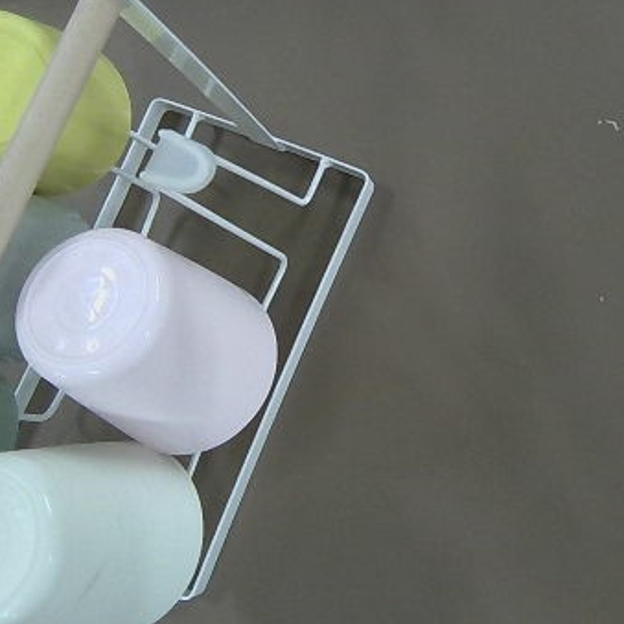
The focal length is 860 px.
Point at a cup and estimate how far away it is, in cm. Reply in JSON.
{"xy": [129, 326], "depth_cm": 28.5}
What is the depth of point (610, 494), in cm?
40.8
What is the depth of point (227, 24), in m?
0.486
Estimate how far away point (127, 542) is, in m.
0.304
